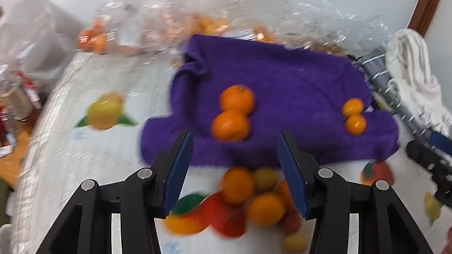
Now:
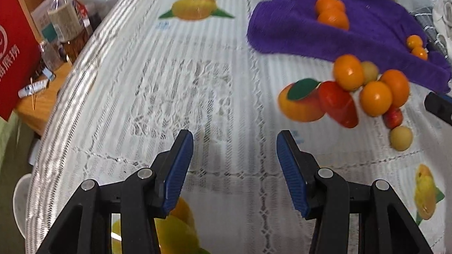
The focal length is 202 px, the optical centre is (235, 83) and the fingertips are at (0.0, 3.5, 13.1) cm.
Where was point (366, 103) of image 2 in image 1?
[255, 215]
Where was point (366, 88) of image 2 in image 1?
[255, 201]
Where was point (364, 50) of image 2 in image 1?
[259, 158]
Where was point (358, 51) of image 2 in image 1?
[252, 160]
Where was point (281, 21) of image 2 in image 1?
[163, 144]
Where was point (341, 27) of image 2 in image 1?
[235, 136]
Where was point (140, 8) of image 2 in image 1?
[66, 110]
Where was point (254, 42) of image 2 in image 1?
[145, 160]
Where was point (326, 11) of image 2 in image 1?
[224, 112]
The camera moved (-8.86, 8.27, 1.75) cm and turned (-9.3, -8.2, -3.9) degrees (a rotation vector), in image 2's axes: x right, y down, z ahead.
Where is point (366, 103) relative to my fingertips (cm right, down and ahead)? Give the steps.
Match in image 1: (255, 215)
Lens distortion: too large to triangulate
Estimated depth ~ 15.8 cm
Right of the camera ~ 12.2 cm
Down from the camera ~ 1.9 cm
From the fingertips = (right, down, depth) - fingertips = (12.2, 1.9, 15.8) - (0.0, 3.5, 13.1) = (12.2, -1.6, 2.7) cm
Between the fingers? no
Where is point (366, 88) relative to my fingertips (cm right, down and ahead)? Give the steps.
Match in image 1: (255, 201)
Lens distortion: too large to triangulate
Estimated depth ~ 16.1 cm
Right of the camera ~ 12.4 cm
Down from the camera ~ 0.5 cm
From the fingertips = (right, down, depth) - fingertips = (12.4, 0.5, 16.1) - (0.0, 3.5, 13.1) = (12.4, -3.0, 3.0) cm
Between the fingers? no
